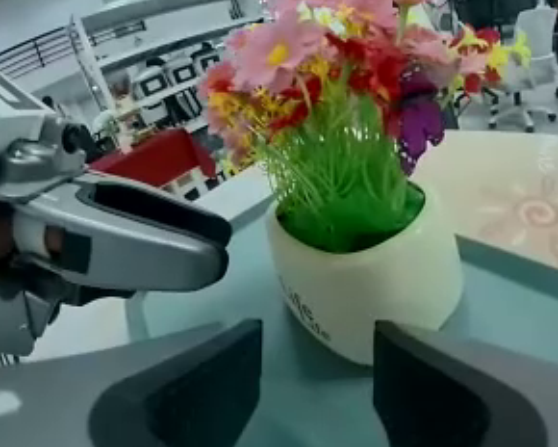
camera to point x=381, y=168 distance pls
A rough figure will do.
Answer: Depth: 120 mm.
Estimate depth: the pot @ x=374, y=278. A rough figure will do.
Answer: That's 130 mm.
Depth ordering question: point x=370, y=185 in front of point x=430, y=172 relative to the camera?
Answer: yes
What's the distance to point x=210, y=305 from the camera position? A rough figure will do.
Answer: That's 260 mm.
Range to point x=331, y=158? A rough figure will do.
Answer: Point x=331, y=158 sits about 124 mm away.
